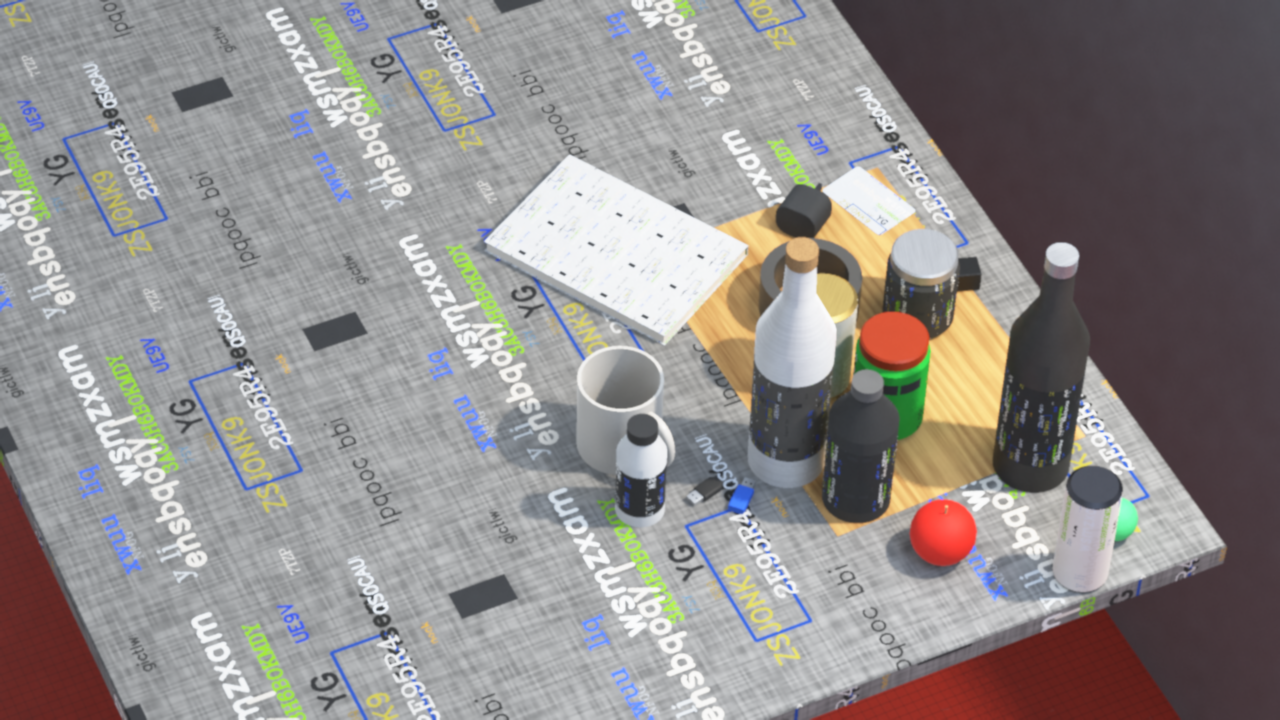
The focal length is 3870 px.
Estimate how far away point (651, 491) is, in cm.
370.1
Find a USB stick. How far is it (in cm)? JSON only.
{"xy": [742, 496], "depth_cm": 375.7}
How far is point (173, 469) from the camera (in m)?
3.775
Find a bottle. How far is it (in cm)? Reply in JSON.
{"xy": [641, 473], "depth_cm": 367.8}
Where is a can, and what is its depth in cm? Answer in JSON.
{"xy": [1087, 528], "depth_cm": 362.1}
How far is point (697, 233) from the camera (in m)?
3.976
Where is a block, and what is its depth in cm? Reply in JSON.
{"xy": [969, 274], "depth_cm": 393.3}
